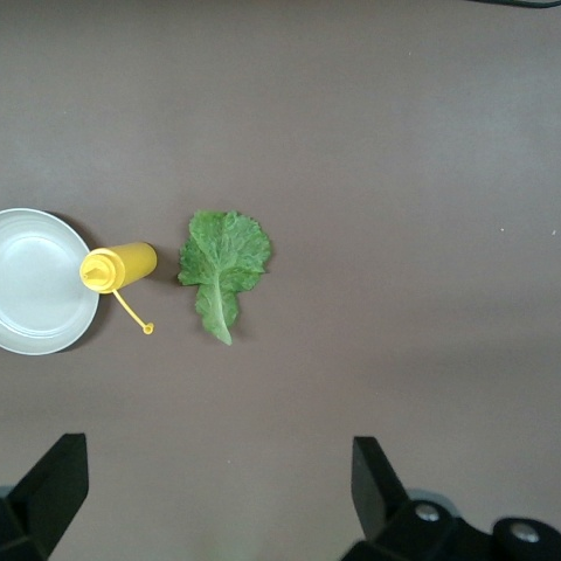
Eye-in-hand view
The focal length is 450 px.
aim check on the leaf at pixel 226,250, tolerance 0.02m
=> No.
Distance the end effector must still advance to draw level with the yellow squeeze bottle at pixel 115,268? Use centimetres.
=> The remaining forward travel before the fingers are even with the yellow squeeze bottle at pixel 115,268 is 30.6cm.
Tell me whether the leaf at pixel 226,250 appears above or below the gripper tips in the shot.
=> In the shot, the leaf at pixel 226,250 is above the gripper tips.
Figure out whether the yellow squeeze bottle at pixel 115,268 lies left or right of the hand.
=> From the hand's current position, the yellow squeeze bottle at pixel 115,268 is to the left.
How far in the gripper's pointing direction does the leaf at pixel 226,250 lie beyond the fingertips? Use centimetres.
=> Measured along the approach axis, the fingertips are short of the leaf at pixel 226,250 by 42.8cm.
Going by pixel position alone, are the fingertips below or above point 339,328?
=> The fingertips appear below point 339,328 in the shot.
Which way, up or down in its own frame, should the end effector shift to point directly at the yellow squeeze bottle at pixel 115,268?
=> In the gripper's own frame, pointing straight at the yellow squeeze bottle at pixel 115,268 requires the gripper to move up.
